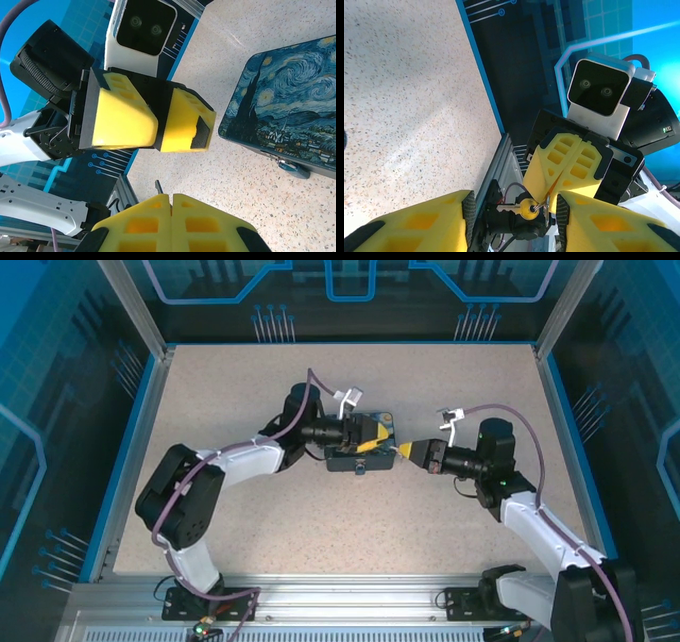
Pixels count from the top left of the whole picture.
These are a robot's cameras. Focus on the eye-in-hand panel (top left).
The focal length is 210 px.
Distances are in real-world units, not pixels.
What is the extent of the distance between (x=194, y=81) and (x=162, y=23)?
0.438 meters

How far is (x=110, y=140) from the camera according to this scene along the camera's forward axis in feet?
0.373

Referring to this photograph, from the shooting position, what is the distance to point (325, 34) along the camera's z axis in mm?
292

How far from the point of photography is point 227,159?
36.3cm

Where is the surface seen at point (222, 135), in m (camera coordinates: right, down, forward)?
(0.074, 0.010, 0.283)

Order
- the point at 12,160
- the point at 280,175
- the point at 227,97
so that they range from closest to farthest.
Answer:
the point at 280,175 → the point at 12,160 → the point at 227,97

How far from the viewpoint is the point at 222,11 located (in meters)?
0.621

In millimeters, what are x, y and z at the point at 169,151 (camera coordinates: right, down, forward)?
(0, 19, 171)

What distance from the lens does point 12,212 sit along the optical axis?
1.269 ft

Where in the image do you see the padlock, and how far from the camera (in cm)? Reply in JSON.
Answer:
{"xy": [294, 169], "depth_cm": 22.8}

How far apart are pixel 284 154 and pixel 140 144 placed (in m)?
0.151

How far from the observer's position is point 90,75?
0.136 meters

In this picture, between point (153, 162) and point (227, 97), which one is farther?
point (153, 162)

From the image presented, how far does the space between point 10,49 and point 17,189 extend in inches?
18.94

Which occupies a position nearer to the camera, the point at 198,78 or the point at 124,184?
the point at 198,78

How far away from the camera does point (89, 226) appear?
1.477ft

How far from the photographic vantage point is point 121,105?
0.111 m

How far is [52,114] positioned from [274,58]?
0.982ft
